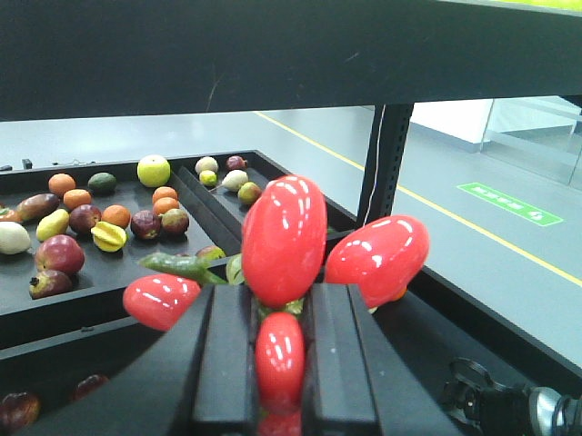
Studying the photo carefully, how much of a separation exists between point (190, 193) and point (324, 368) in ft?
4.537

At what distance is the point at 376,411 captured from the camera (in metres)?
0.074

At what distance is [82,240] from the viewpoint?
3.968ft

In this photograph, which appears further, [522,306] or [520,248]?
[520,248]

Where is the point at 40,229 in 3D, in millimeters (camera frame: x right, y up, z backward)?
(-615, -77, -1163)

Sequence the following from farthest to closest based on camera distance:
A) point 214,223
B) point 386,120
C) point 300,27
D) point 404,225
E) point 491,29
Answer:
point 214,223, point 386,120, point 491,29, point 300,27, point 404,225

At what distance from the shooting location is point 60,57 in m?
0.284

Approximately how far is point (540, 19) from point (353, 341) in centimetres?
52.5

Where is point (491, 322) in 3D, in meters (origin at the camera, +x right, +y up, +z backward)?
(0.441, -0.258, -0.944)

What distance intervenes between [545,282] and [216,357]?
115.23 inches

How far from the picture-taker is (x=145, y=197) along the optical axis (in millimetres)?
1471

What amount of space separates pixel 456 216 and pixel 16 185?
281.9cm

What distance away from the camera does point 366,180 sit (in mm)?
1115

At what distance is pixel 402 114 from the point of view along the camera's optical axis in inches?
39.53

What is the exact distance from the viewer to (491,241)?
2.966 metres

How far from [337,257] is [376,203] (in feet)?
3.261

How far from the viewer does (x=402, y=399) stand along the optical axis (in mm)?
77

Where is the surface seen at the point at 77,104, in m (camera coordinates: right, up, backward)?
(-0.135, 0.064, -0.303)

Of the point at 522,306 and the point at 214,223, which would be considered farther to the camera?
the point at 522,306

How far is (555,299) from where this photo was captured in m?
2.408

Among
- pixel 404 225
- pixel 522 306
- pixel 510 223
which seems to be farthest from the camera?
pixel 510 223

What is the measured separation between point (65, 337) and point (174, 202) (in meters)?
0.577

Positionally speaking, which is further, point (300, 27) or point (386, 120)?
point (386, 120)
